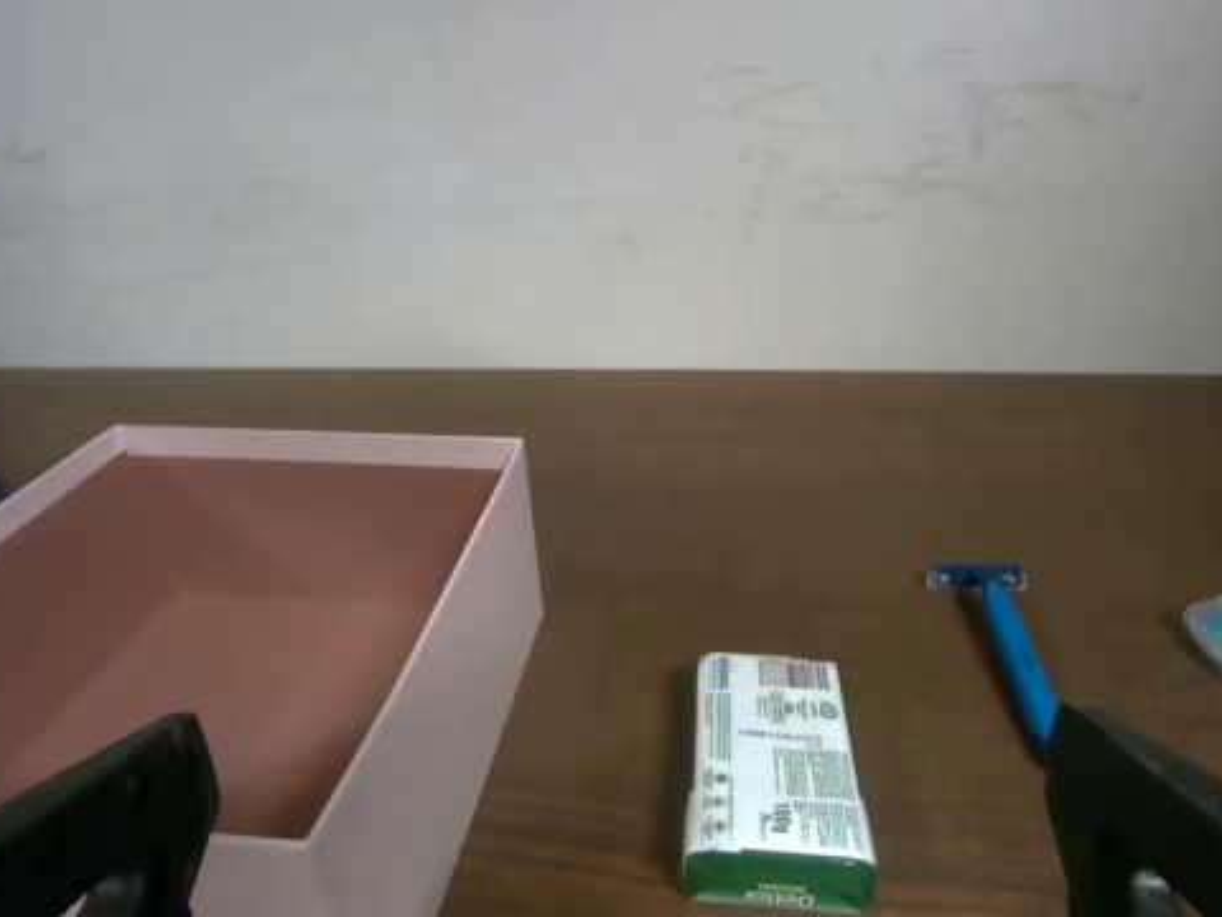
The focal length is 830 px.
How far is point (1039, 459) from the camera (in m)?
0.488
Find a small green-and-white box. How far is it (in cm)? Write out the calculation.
Position in the image: (782, 775)
Edges: (694, 774), (858, 788)
Size in the image = √((858 − 694)² + (788 − 774)²) = 165 px
True size ≈ 5.2 cm
Depth = focal length × true size / size in the image = 830 × 5.2 / 165 = 26.2 cm
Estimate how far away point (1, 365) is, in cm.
71.2
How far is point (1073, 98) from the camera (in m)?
0.509
